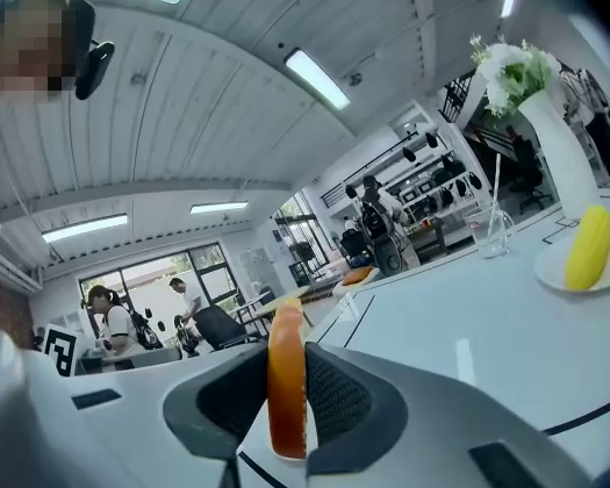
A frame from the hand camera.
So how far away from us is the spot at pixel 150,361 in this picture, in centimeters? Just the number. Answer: 13.8
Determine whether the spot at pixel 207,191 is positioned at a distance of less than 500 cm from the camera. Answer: Yes
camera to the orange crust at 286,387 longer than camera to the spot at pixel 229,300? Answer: No
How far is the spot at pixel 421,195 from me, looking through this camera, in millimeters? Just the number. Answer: 2570
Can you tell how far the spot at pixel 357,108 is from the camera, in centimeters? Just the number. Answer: 271.4
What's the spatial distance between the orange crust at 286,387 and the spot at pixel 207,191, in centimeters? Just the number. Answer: 320.4
